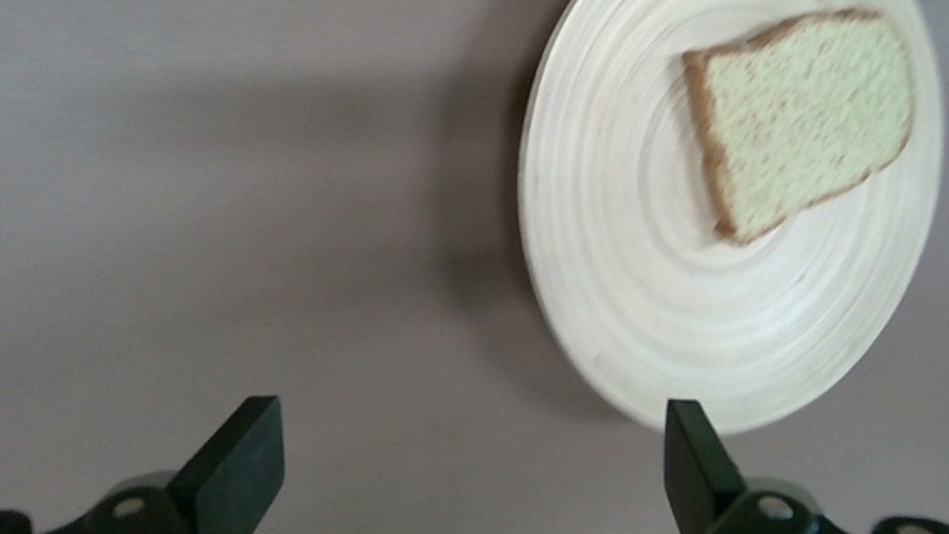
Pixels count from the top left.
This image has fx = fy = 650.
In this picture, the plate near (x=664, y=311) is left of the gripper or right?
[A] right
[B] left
A
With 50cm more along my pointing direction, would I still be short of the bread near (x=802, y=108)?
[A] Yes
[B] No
B
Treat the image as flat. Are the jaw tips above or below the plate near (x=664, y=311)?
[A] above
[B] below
B
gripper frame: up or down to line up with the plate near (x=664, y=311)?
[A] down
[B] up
A
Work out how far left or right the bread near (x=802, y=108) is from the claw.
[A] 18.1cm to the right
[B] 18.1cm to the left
A
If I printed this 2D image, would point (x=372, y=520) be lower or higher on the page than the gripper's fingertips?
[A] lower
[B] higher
A
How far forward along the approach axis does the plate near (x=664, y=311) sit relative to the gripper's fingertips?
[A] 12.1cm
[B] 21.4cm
B
